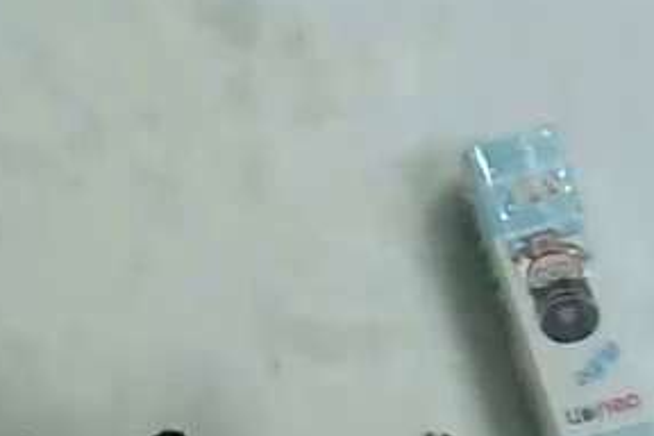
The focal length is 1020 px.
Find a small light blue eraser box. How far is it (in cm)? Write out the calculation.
Position in the image: (577, 369)
Edges: (510, 330), (600, 300)
Apparent span = √((600 − 510)² + (330 − 300)²) = 95 px
Actual span ≈ 1.5 cm
Distance = focal length × actual span / apparent span = 1020 × 1.5 / 95 = 16.1 cm
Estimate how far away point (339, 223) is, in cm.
18.4
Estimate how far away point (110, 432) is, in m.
0.181
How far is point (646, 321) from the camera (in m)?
0.177
